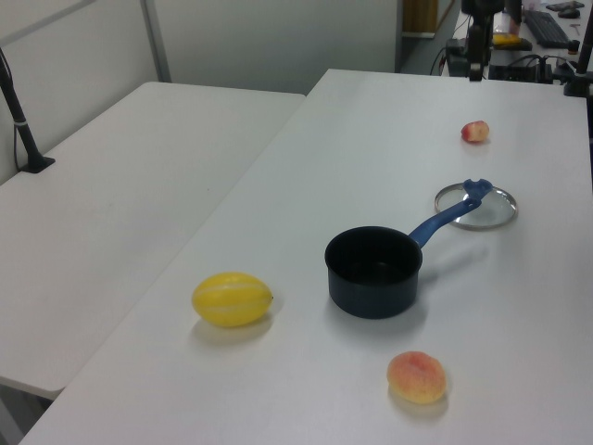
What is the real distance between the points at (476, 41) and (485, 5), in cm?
6.3
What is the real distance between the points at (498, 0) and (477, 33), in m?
0.069
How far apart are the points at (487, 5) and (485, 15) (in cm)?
1.7
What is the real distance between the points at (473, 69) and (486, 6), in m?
0.107
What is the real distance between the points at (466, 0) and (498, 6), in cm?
5.5
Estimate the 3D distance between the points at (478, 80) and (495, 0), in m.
0.137
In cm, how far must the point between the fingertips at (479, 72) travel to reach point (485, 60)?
4.5
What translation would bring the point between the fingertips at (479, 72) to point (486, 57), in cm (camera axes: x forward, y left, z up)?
2.2, -2.1, 3.6
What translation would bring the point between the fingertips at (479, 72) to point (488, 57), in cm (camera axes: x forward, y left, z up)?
2.1, -2.5, 3.4
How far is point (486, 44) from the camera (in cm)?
100.5
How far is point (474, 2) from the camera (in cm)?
98.0
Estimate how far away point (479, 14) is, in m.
0.986
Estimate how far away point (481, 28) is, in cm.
97.2
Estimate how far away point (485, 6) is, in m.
0.976
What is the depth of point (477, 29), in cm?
97.2
